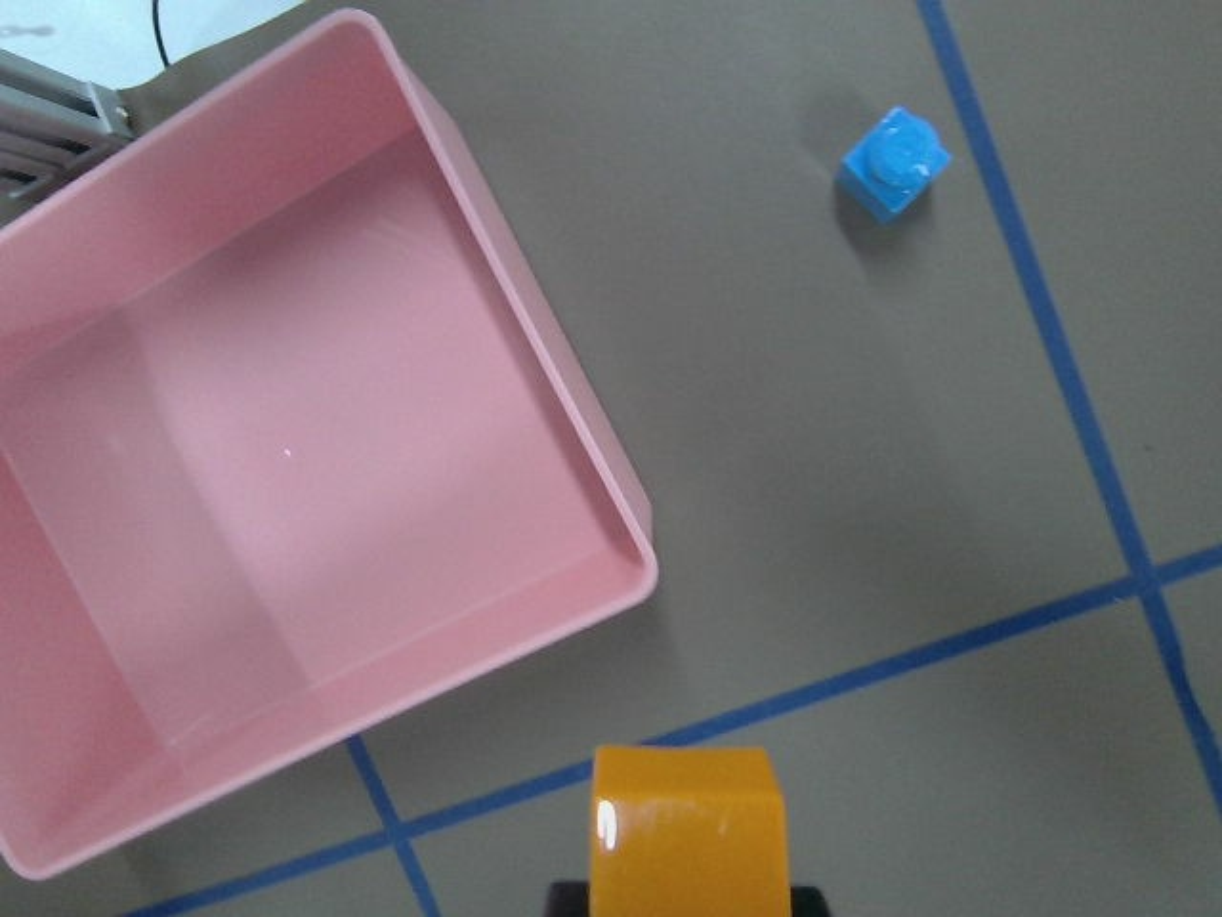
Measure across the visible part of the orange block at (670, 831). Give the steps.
Physical size ≈ 2.9 cm
Edge pixels: (592, 831), (785, 831)
Size in the image = 785 − 592 = 193 px
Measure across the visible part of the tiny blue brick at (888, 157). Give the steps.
Physical size ≈ 3.2 cm
Edge pixels: (866, 135), (922, 191)
Size in the image = √((922 − 866)² + (191 − 135)²) = 79 px
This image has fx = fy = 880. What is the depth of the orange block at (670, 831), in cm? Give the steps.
Depth = focal length × physical size / size in the image = 880 × 2.9 / 193 = 13.2 cm
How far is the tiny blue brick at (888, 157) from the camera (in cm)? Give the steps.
Depth = focal length × physical size / size in the image = 880 × 3.2 / 79 = 35.6 cm
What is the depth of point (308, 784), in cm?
47.2
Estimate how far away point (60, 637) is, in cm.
45.7
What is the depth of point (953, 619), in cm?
41.4
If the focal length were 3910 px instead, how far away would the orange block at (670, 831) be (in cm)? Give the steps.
Depth = focal length × physical size / size in the image = 3910 × 2.9 / 193 = 58.8 cm
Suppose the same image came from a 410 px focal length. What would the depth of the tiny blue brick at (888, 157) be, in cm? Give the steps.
Depth = focal length × physical size / size in the image = 410 × 3.2 / 79 = 16.6 cm
